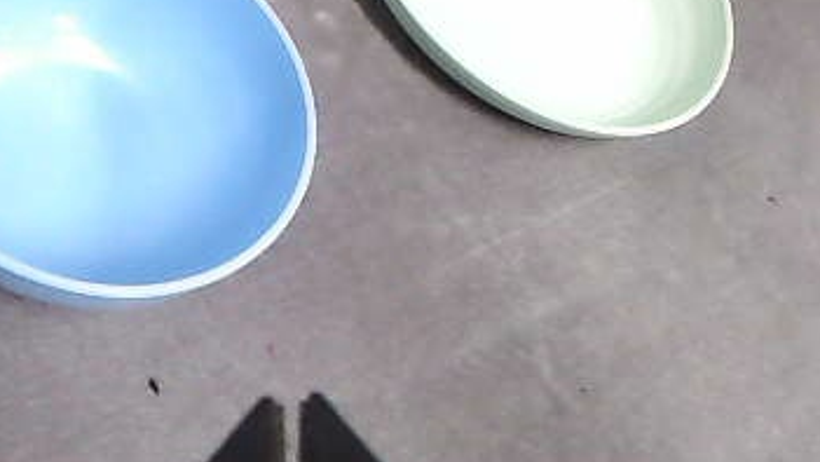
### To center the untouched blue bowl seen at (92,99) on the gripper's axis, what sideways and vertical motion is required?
Left: 71mm and down: 35mm.

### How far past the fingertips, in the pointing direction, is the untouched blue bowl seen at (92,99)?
Roughly 251mm.

